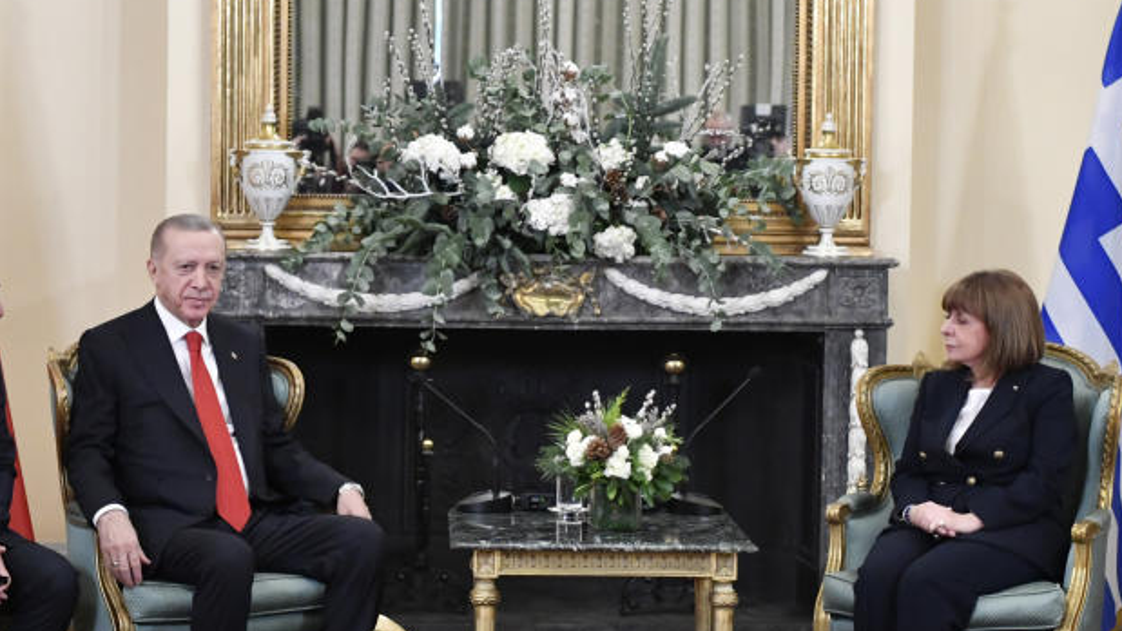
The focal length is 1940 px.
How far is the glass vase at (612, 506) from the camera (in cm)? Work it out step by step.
Endpoints: (589, 509), (642, 510)
Physical size ≈ 13.1 cm
Apparent size = √((642 - 589)² + (510 - 509)²) = 53 px
Distance from the camera = focal length · physical size / apparent size = 1940 · 13.1 / 53 = 479.5 cm
